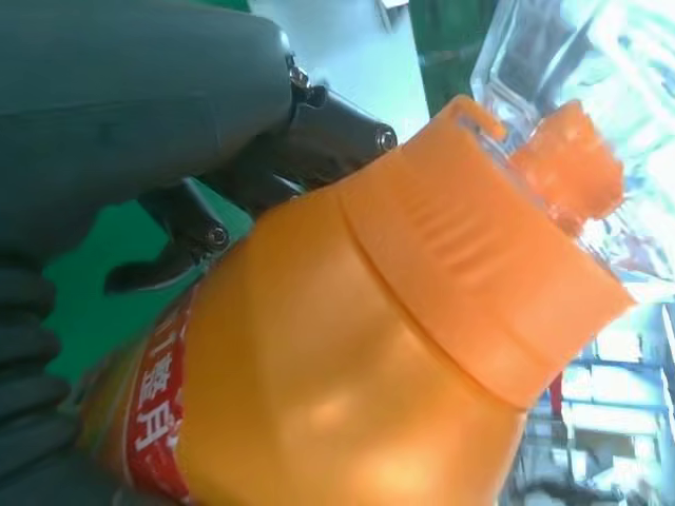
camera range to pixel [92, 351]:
0.4 m
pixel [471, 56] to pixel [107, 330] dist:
2.2 m
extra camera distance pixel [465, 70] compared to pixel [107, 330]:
1.8 m
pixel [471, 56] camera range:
2.2 m
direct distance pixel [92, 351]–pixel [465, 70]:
2.2 m
